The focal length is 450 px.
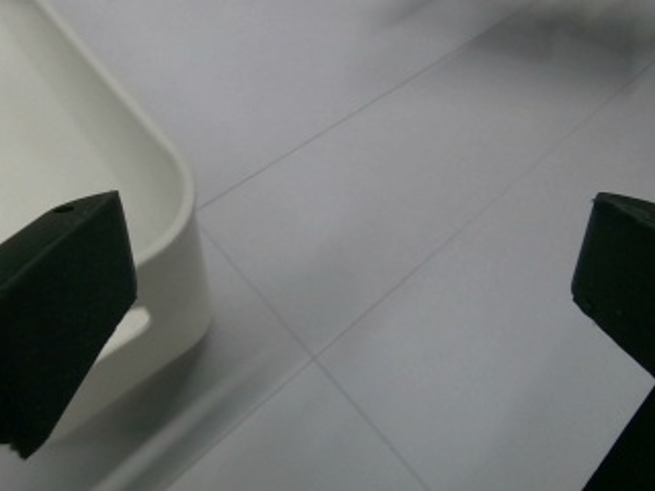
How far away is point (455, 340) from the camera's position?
199 millimetres

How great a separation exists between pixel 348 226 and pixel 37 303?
16.9cm

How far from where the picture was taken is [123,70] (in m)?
0.26

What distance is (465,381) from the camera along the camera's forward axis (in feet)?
0.62

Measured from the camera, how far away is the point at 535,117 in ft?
0.89

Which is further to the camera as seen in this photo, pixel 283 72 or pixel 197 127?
pixel 283 72

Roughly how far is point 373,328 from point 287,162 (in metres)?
0.10

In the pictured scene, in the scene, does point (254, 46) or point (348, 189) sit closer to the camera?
point (348, 189)

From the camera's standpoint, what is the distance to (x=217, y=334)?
7.48 inches

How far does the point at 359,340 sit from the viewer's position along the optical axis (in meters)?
0.20

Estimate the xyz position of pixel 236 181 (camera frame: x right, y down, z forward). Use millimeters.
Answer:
(-47, -33, 229)

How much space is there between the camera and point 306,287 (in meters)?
0.20

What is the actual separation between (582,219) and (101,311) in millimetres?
240

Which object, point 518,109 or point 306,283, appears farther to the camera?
point 518,109

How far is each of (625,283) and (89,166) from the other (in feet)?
0.75

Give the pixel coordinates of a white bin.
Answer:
[168, 205]

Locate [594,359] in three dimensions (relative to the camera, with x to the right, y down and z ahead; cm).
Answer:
(12.1, 5.2, 20.1)

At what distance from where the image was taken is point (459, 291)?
0.21 m
